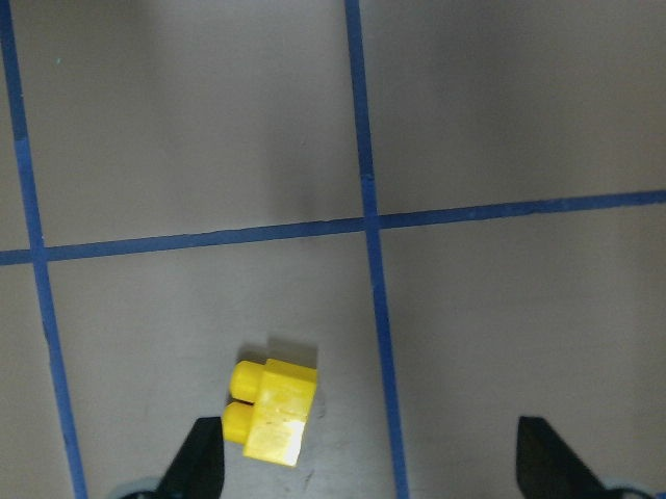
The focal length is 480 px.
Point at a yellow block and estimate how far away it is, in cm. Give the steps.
Position in the image: (281, 389)
Endpoints: (256, 457), (278, 361)
Apparent size = √((278 − 256)² + (457 − 361)²) = 98 px
Physical size ≈ 6.4 cm
Distance from the camera = focal length × physical size ÷ apparent size = 480 × 6.4 ÷ 98 = 31.3 cm
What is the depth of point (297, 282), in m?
0.323
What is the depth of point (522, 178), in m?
0.322
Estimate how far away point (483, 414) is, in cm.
34.0
